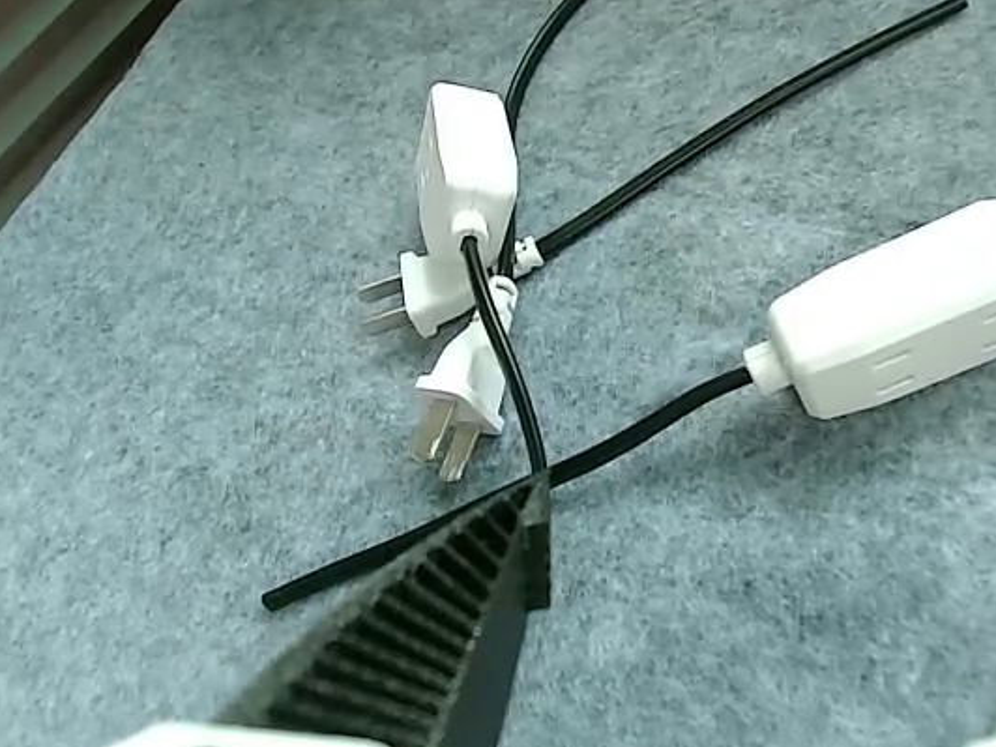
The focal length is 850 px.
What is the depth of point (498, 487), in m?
0.19
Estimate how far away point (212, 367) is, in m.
0.24
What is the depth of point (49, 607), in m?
0.22
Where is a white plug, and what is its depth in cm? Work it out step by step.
Pixel: (938, 300)
Edge pixels: (868, 252), (926, 384)
Size in pixels = √((926 − 868)² + (384 − 252)²) = 144 px
Real size ≈ 2.8 cm
Depth = focal length × real size / size in pixels = 850 × 2.8 / 144 = 16.5 cm
